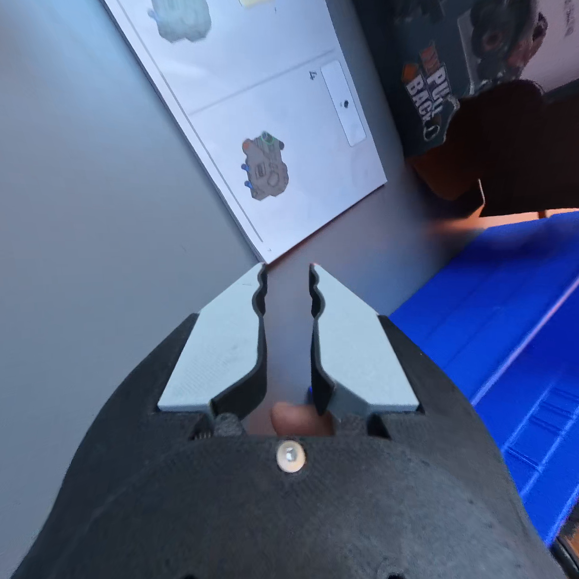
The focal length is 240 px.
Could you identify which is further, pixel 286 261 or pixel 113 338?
pixel 286 261

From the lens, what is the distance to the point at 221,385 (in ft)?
0.221

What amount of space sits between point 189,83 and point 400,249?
0.648ft

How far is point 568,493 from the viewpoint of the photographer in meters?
0.216

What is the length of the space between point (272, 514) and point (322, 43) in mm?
239

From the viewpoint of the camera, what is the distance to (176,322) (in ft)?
0.506

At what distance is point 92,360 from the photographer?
0.454 ft

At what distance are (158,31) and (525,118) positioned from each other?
0.255m

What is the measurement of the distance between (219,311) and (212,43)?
155 millimetres

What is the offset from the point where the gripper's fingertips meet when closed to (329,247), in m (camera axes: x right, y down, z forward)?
(0.032, -0.019, 0.039)

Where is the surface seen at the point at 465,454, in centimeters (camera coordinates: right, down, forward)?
(3.9, 3.7, 5.4)

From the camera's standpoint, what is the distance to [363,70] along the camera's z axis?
0.591 feet

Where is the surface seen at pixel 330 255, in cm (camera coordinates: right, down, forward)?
(3.3, -2.7, 19.4)

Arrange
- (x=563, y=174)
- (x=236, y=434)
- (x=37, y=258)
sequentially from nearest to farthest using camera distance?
1. (x=236, y=434)
2. (x=37, y=258)
3. (x=563, y=174)

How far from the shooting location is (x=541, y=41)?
11.7cm

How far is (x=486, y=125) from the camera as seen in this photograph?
20.5 centimetres

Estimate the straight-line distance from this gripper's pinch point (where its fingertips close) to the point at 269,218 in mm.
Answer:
39

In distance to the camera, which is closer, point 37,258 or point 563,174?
point 37,258

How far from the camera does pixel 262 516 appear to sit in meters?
0.042

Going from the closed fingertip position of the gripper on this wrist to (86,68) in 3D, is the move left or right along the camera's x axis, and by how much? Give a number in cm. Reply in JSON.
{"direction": "left", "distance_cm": 10.0}

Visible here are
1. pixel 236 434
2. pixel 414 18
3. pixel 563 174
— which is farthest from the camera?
pixel 563 174

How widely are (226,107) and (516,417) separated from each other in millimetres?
409

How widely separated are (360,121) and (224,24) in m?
0.105

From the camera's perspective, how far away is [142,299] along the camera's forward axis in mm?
145

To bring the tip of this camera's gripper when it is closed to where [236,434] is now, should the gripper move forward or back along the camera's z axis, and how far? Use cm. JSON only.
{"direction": "back", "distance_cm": 9.6}

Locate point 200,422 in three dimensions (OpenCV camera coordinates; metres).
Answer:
(-0.022, 0.033, 0.060)

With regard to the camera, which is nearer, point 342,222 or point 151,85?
point 151,85
